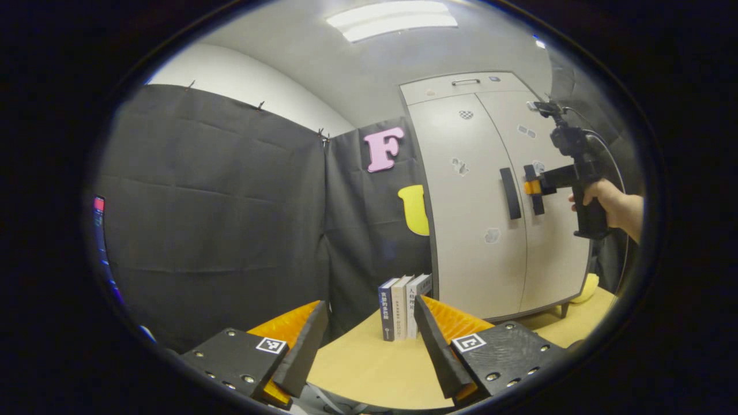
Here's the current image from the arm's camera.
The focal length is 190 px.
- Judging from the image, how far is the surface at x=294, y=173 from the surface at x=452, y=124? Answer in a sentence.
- In the real scene, the surface at x=294, y=173 and the surface at x=452, y=124 are separated by 886 mm, point to point.
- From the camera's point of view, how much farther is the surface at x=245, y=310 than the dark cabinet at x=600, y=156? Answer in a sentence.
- No dark cabinet in view, so I can't say.
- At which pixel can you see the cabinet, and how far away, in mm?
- x=478, y=242, 414 mm
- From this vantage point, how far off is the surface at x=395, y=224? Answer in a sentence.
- The camera is separated from the surface at x=395, y=224 by 1049 mm.
